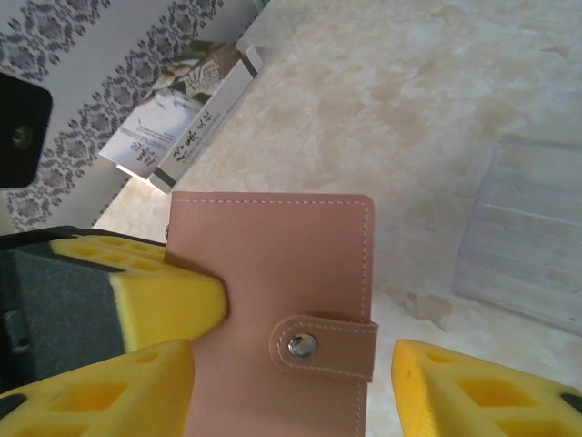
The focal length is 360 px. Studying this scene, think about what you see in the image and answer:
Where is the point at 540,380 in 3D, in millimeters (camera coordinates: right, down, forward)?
(49, 31, 69)

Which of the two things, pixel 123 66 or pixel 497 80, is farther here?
pixel 123 66

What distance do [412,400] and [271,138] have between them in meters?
0.454

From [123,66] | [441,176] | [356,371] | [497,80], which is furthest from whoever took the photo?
[123,66]

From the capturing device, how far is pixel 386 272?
1.126ft

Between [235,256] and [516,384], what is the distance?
9.3 cm

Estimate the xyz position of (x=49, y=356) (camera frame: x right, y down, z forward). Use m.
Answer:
(-0.080, 0.044, 0.117)

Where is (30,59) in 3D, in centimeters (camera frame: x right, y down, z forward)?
(-37.7, -23.5, 51.2)

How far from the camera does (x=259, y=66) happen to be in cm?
59.3

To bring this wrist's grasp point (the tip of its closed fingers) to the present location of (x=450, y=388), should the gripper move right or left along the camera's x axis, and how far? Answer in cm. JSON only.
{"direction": "right", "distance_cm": 2.9}

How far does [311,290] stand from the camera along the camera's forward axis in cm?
12.9

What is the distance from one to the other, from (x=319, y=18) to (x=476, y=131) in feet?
1.188

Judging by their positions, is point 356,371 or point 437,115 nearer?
point 356,371

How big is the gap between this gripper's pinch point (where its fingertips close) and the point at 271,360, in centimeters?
4.0

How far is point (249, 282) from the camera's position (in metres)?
0.133

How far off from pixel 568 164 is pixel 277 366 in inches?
13.13

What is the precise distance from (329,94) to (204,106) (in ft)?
0.632

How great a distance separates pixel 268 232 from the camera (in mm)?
131

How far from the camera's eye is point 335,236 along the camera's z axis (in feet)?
0.419

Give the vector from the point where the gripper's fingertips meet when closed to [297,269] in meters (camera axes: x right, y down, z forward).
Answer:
(0.002, -0.018, 0.036)

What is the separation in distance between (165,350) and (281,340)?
5.1cm

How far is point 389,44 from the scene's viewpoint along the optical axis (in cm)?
49.1

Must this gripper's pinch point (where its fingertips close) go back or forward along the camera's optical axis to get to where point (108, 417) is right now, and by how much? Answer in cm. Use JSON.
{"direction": "back", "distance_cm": 3.6}

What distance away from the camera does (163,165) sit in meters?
0.525

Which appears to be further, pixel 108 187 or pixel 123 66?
pixel 108 187

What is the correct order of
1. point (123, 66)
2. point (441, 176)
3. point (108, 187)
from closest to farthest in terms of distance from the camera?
point (441, 176), point (123, 66), point (108, 187)

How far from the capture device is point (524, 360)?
0.872 ft
